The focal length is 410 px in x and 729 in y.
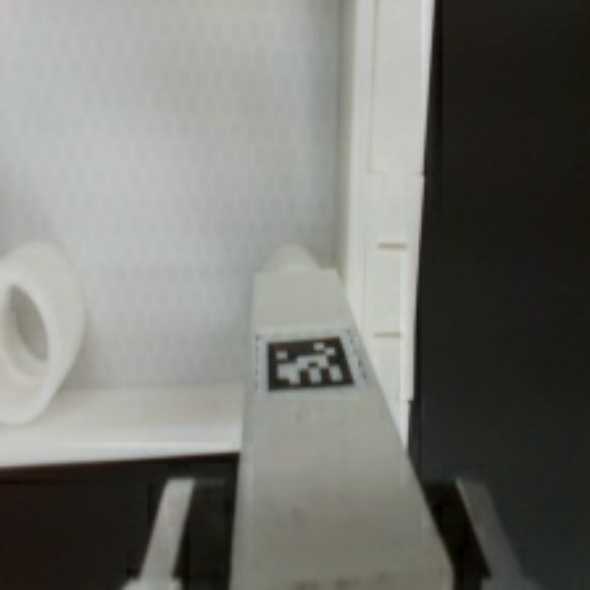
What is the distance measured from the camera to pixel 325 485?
0.073 m

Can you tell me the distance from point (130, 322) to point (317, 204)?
8.4cm

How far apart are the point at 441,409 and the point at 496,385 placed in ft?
0.092

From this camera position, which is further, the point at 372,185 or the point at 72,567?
the point at 72,567

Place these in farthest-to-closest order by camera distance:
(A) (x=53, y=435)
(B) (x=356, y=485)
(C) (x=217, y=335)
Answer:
(C) (x=217, y=335), (A) (x=53, y=435), (B) (x=356, y=485)

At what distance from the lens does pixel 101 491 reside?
0.188 metres

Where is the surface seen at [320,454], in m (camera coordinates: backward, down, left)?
(-0.078, 0.017, -0.004)

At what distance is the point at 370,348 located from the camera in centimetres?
16.5

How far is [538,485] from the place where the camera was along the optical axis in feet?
0.701

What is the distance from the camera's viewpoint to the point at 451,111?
0.182 metres

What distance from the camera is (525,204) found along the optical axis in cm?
19.1

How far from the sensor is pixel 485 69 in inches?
7.12

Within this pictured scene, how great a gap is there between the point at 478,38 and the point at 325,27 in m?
0.067

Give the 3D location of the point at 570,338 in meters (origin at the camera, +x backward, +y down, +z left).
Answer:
(-0.204, 0.013, -0.132)

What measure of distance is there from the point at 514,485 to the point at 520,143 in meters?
0.097

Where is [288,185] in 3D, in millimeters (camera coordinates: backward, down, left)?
(-176, -25, 5)

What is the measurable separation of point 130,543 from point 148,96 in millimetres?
114

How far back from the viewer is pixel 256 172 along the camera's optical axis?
0.174 meters

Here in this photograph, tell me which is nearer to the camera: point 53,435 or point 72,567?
point 53,435

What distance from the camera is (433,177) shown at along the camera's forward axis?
7.26 inches

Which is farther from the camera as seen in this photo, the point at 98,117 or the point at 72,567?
the point at 72,567

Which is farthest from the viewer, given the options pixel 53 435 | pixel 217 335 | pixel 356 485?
pixel 217 335
